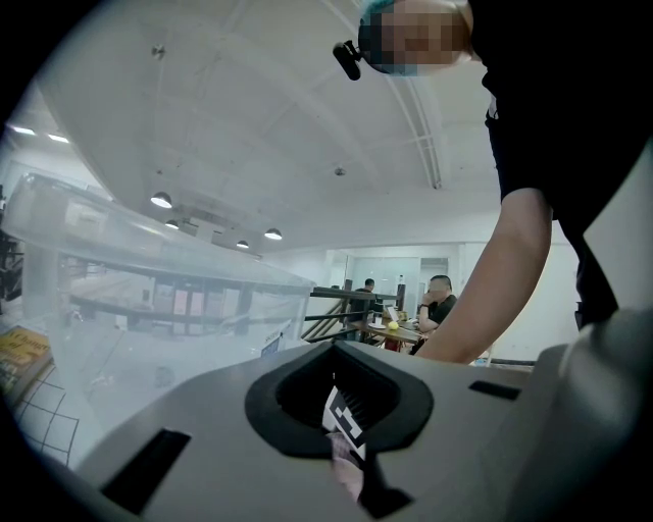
Input: is point (256, 136) further away than 5m from cam
Output: no
Input: is point (348, 157) further away than 1.7m from cam
Output: yes
Input: is point (341, 227) further away than 7m from cam
Output: no
Input: is point (416, 131) further away than 1.1m from cam
Output: yes
Input: is point (360, 120) further away than 0.9m from cam
Output: yes
Input: is point (234, 205) further away than 2m from cam
Output: yes
Input: Depth estimate for point (466, 237), please.
Output: Around 2.3m.
Input: What's the length of the vector from point (466, 237) to point (416, 131)?
Output: Best guess: 2.1m.
